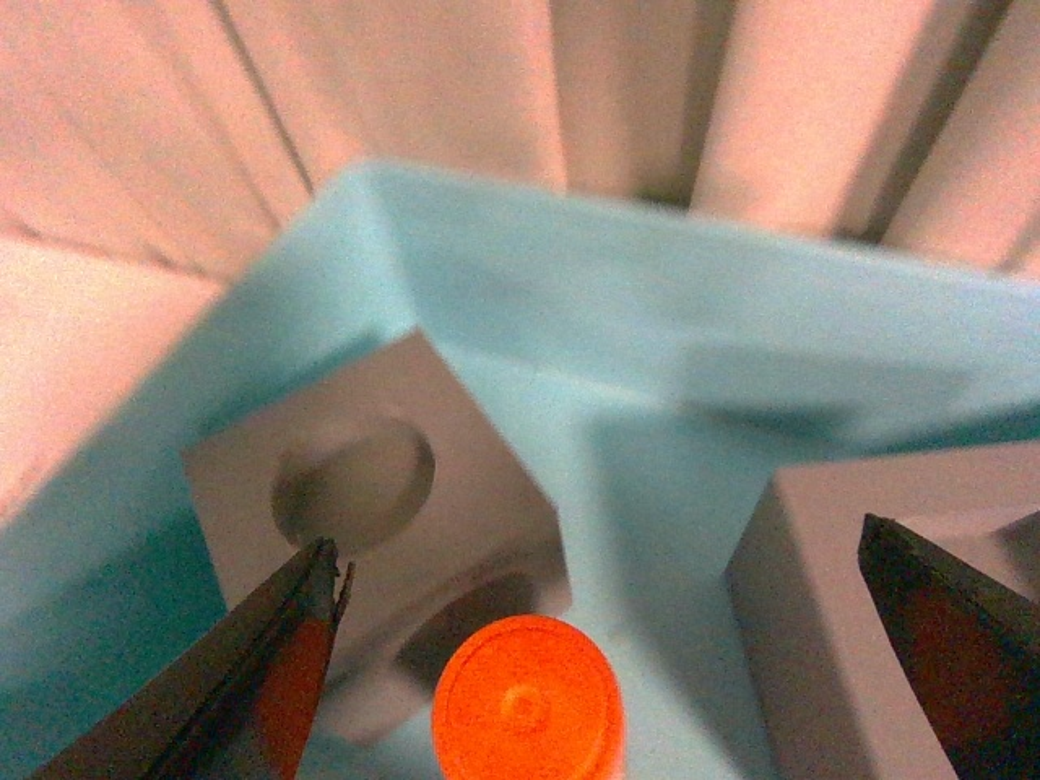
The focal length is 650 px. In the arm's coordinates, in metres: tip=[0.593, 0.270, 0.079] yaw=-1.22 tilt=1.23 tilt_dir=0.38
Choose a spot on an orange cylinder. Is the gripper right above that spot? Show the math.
Orange cylinder: at (528, 707)
Going straight down, the gripper lands at: (579, 681)
Offset right in the picture ≈ -0.012 m
Offset up in the picture ≈ -0.006 m
Picture right, in the arm's axes = (cos(yaw), sin(yaw)) = (cos(-1.22), sin(-1.22)) = (0.344, -0.939)
Picture up, in the arm's axes = (-sin(yaw), cos(yaw)) = (0.939, 0.344)
Move = offset right × picture right + offset up × picture up = -0.012 × (0.344, -0.939) + (-0.006) × (0.939, 0.344) = (-0.010, 0.009) m
New position = tip + move = (0.593, 0.270) + (-0.010, 0.009) = (0.583, 0.279) m
Length of the move = √((-0.010)² + 0.009²) = 0.013 m
Lined up (within 0.02 m)? 0.013 < 0.02, so yes
